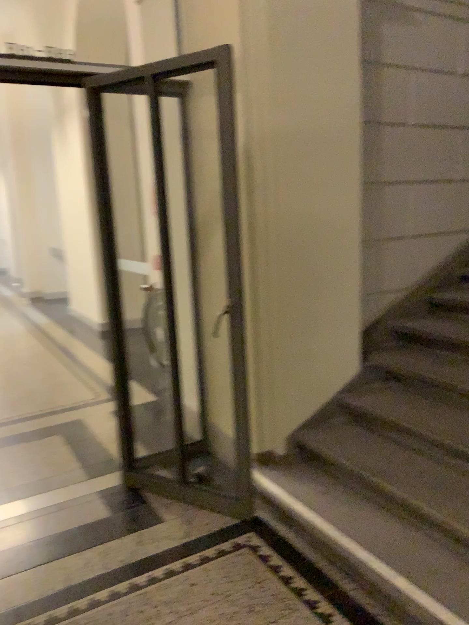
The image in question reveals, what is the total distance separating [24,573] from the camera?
86.3 inches

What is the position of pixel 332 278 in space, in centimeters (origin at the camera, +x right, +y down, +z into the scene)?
(51, -17, 279)

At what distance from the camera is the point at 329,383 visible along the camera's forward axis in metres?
2.89

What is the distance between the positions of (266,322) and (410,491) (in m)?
1.00

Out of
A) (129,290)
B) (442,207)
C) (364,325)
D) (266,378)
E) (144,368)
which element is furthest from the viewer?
(129,290)

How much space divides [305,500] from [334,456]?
0.87ft

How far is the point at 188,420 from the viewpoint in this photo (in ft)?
10.9

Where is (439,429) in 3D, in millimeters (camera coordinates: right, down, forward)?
(933, 544, 2391)

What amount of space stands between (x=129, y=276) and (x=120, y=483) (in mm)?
2354

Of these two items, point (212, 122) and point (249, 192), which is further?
point (212, 122)

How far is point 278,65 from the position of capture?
95.8 inches

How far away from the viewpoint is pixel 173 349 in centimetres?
255

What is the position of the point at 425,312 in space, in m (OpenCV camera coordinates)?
(1.21, 0.01, 3.33)

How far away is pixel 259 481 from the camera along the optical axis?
8.52 feet

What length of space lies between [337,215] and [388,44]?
1.23 metres

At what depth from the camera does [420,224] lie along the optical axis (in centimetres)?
352

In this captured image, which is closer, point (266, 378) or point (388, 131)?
point (266, 378)

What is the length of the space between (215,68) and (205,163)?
23.6 inches

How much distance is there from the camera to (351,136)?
2.67 metres

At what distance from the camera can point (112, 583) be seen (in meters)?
2.11

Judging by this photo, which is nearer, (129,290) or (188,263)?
(188,263)

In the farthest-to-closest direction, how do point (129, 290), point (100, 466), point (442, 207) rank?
point (129, 290) → point (442, 207) → point (100, 466)

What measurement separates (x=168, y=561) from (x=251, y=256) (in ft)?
4.65
